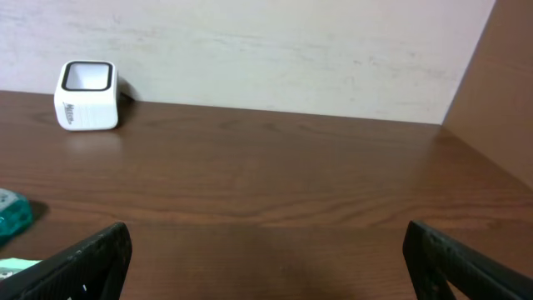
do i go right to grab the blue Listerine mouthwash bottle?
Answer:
no
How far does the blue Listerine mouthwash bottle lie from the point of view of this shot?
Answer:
26.2 cm
